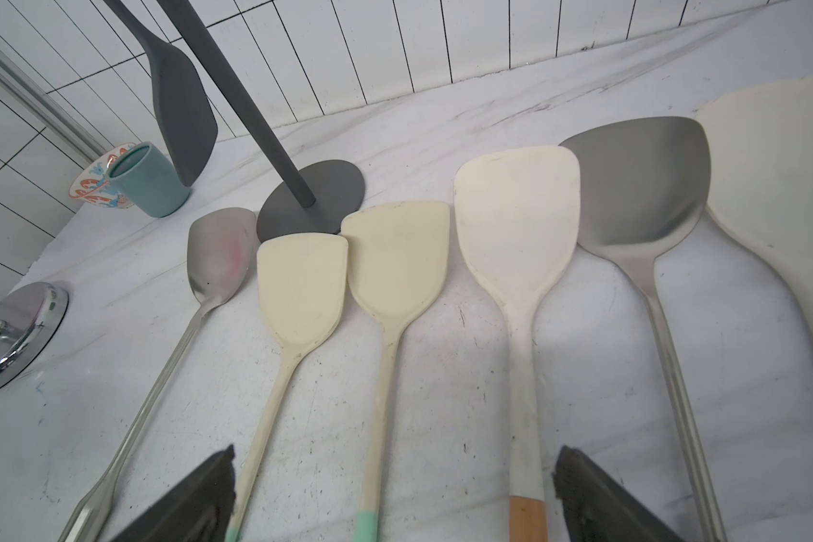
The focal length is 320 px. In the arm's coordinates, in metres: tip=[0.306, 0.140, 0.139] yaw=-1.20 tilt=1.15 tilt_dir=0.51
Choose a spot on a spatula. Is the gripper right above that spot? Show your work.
Spatula: pixel (518, 189)
Where the gripper would land: (456, 512)
Offset right in the image ≈ 0.076 m
Offset up in the image ≈ 0.190 m
Image right, in the arm's axes = (cos(yaw), sin(yaw)) = (cos(-1.20), sin(-1.20)) = (0.362, -0.932)
Image up, in the arm's axes = (-sin(yaw), cos(yaw)) = (0.932, 0.362)
Move = offset right * image right + offset up * image up = 0.076 * (0.362, -0.932) + 0.190 * (0.932, 0.362) = (0.205, -0.002) m
New position = tip + move = (0.306, 0.140) + (0.205, -0.002) = (0.511, 0.138) m
Distance to move = sqrt(0.205^2 + (-0.002)^2) = 0.205 m
Lined up (within 0.02 m)? 0.205 >= 0.02, so no
